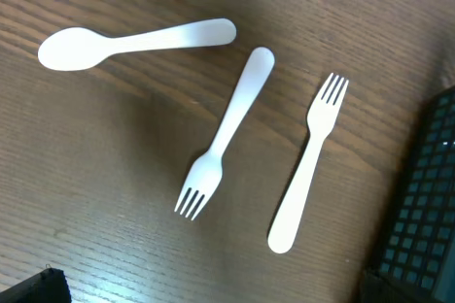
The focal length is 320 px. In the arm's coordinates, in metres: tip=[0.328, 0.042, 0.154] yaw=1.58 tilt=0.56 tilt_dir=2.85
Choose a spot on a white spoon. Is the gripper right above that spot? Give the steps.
White spoon: at (74, 50)
Spot straight below the gripper: (172, 231)
Error right in the image: about -0.081 m
Error up in the image: about 0.143 m
Image right, in the arm's axes = (cos(yaw), sin(yaw)) = (cos(1.58), sin(1.58)) = (-0.009, 1.000)
Image up, in the arm's axes = (-sin(yaw), cos(yaw)) = (-1.000, -0.009)
Move = error right * image right + error up * image up = -0.081 * (-0.009, 1.000) + 0.143 * (-1.000, -0.009) = (-0.142, -0.082) m
New position = tip + move = (0.328, 0.042) + (-0.142, -0.082) = (0.186, -0.040) m
Length of the move = sqrt((-0.142)^2 + (-0.082)^2) = 0.164 m
Lined up (within 0.02 m)? 0.164 >= 0.02, so no
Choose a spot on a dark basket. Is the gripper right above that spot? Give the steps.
Dark basket: at (447, 246)
Spot straight below the gripper: (172, 231)
Error right in the image: about 0.178 m
Error up in the image: about -0.004 m
Image right, in the arm's axes = (cos(yaw), sin(yaw)) = (cos(1.58), sin(1.58)) = (-0.009, 1.000)
Image up, in the arm's axes = (-sin(yaw), cos(yaw)) = (-1.000, -0.009)
Move = error right * image right + error up * image up = 0.178 * (-0.009, 1.000) + (-0.004) * (-1.000, -0.009) = (0.002, 0.178) m
New position = tip + move = (0.328, 0.042) + (0.002, 0.178) = (0.330, 0.220) m
Length of the move = sqrt(0.002^2 + 0.178^2) = 0.178 m
Lined up (within 0.02 m)? 0.178 >= 0.02, so no
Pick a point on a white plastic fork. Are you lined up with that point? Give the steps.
White plastic fork: at (329, 100)
Spot straight below the gripper: (172, 231)
Error right in the image: about 0.138 m
Error up in the image: about 0.117 m
Image right, in the arm's axes = (cos(yaw), sin(yaw)) = (cos(1.58), sin(1.58)) = (-0.009, 1.000)
Image up, in the arm's axes = (-sin(yaw), cos(yaw)) = (-1.000, -0.009)
Move = error right * image right + error up * image up = 0.138 * (-0.009, 1.000) + 0.117 * (-1.000, -0.009) = (-0.118, 0.137) m
New position = tip + move = (0.328, 0.042) + (-0.118, 0.137) = (0.210, 0.179) m
Length of the move = sqrt((-0.118)^2 + 0.137^2) = 0.181 m
Lined up (within 0.02 m)? 0.181 >= 0.02, so no
